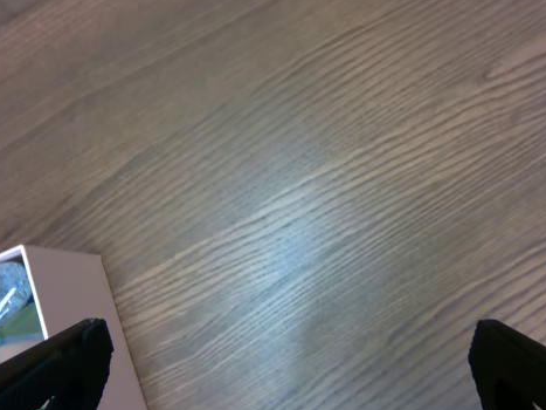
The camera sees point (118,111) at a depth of 0.430 m.
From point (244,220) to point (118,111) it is 0.195 m.
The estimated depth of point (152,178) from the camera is 0.407 m.
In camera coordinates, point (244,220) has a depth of 0.383 m.
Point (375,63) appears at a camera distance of 0.400 m.
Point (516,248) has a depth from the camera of 0.342 m.
